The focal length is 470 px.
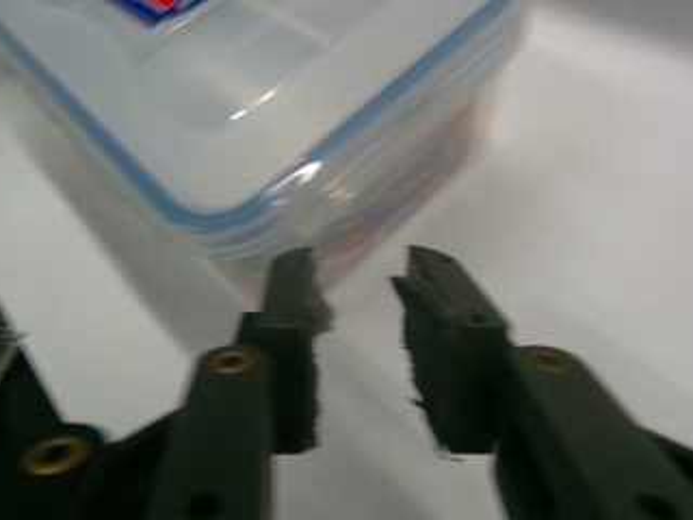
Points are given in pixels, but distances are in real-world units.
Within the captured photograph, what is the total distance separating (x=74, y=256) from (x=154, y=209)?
104 millimetres

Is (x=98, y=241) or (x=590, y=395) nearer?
(x=590, y=395)

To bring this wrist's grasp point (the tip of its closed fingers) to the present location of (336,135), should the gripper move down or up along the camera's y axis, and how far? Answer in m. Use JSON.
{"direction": "up", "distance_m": 0.037}

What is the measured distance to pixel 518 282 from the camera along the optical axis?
160 mm

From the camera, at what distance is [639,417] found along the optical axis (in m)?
0.14

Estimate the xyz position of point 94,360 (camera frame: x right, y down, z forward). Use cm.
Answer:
(-9.3, 3.7, 16.8)

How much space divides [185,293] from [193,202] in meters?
0.07

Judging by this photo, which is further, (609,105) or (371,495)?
(609,105)

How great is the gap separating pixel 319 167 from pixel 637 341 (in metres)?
0.11

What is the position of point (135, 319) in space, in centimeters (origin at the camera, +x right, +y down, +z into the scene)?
(-8.0, 2.3, 17.4)

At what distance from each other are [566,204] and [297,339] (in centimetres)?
13.2

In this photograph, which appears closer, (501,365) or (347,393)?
(501,365)

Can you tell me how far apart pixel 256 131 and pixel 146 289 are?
0.09m

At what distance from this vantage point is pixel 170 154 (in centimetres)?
12.0

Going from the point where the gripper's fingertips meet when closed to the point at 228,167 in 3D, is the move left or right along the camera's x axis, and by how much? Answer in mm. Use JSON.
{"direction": "left", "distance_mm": 32}

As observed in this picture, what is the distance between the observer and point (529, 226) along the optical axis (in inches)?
6.67

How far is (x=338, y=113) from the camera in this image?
0.12 metres

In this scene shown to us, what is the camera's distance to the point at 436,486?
0.13m

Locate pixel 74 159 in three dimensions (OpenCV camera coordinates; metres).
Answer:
(-0.133, -0.049, 0.221)

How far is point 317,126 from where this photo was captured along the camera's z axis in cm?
11.7

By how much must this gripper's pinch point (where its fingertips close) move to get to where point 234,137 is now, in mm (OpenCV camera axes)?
(-31, -38, 7)

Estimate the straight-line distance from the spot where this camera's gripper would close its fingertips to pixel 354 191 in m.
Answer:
0.03

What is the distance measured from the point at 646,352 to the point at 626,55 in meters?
0.13

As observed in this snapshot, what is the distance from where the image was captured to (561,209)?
171 mm

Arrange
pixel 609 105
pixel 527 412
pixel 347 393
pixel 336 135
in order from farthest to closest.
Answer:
1. pixel 609 105
2. pixel 347 393
3. pixel 336 135
4. pixel 527 412

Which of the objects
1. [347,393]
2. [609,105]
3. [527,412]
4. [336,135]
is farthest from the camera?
[609,105]

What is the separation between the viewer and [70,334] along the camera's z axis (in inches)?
6.88
